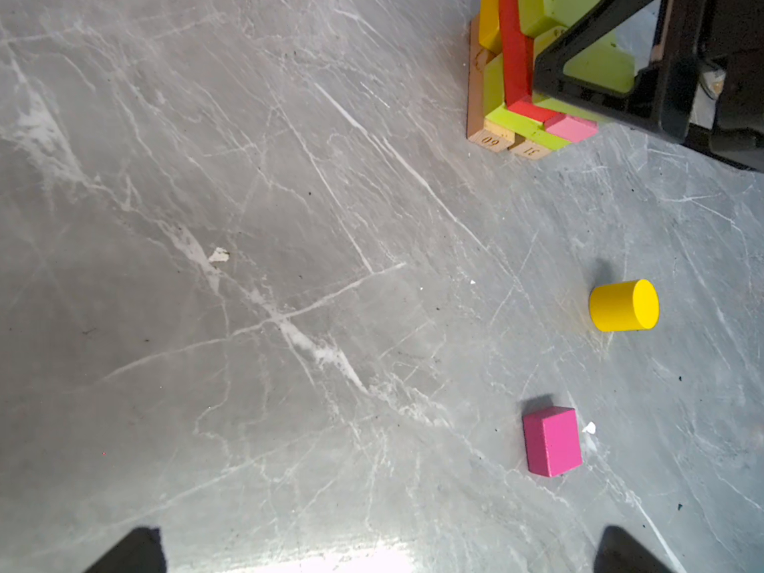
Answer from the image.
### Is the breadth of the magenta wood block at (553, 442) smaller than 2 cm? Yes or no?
No

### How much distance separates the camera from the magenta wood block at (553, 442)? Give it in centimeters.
Around 25.1 cm

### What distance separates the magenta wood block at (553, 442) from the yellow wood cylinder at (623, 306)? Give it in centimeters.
Around 9.7 cm

